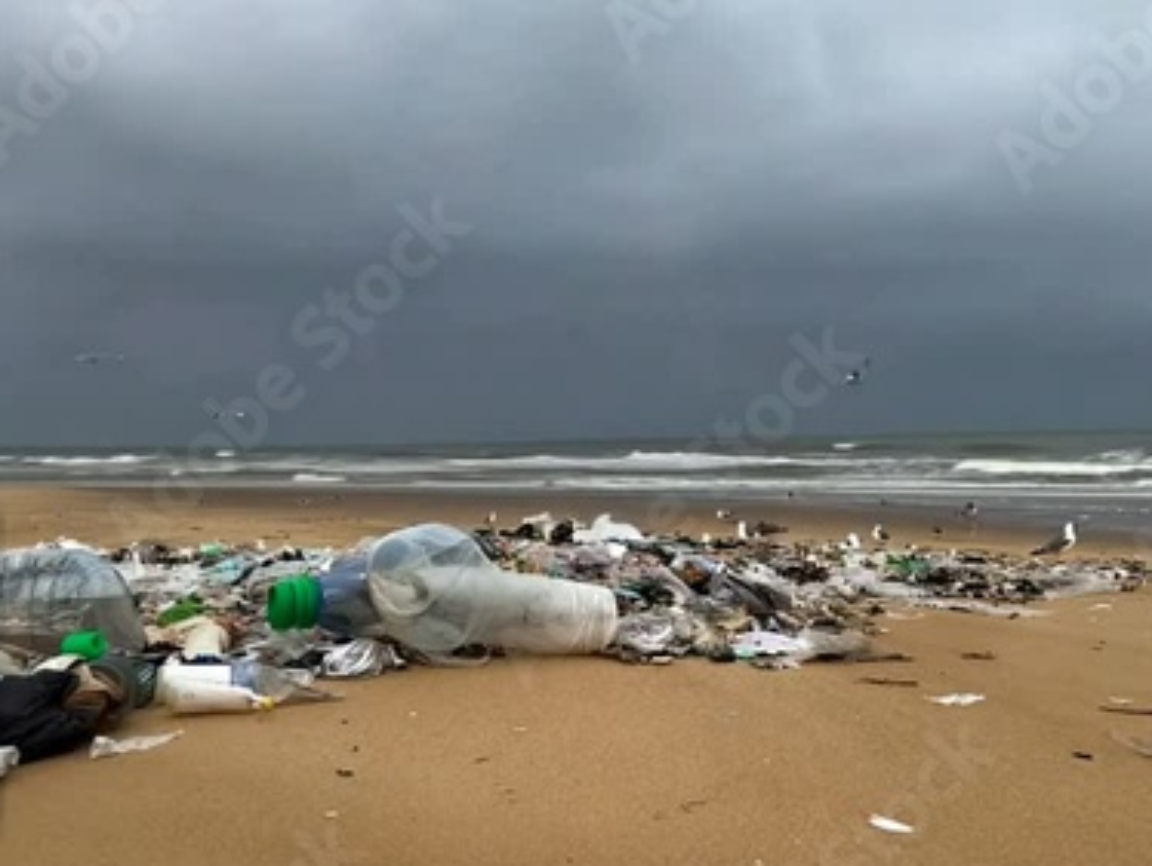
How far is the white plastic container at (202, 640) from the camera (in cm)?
551.8
